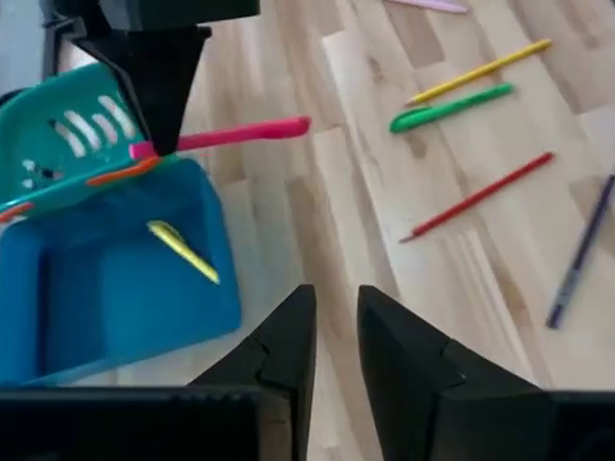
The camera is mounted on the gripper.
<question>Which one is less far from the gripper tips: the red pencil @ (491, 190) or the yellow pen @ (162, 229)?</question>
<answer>the red pencil</answer>
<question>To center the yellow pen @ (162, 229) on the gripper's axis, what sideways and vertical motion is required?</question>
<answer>left 17.9 centimeters, then down 10.6 centimeters</answer>
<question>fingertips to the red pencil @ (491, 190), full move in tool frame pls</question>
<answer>right 17.7 centimeters, then down 4.6 centimeters, then forward 31.3 centimeters</answer>
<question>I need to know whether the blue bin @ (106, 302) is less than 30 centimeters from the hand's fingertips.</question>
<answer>no</answer>
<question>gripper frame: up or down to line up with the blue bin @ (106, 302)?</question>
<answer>down</answer>
